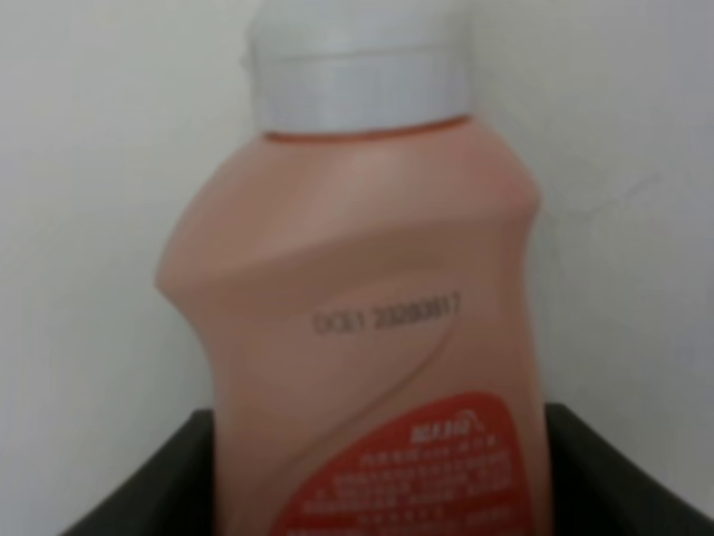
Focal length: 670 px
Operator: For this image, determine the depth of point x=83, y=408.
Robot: About 4.9 in.
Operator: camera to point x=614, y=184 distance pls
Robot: 4.5 in or so.
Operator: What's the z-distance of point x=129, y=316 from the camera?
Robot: Estimated at 4.7 in.
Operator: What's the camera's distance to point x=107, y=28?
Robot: Somewhere near 4.0 in.
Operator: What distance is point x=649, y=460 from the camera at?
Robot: 4.1 in or so.
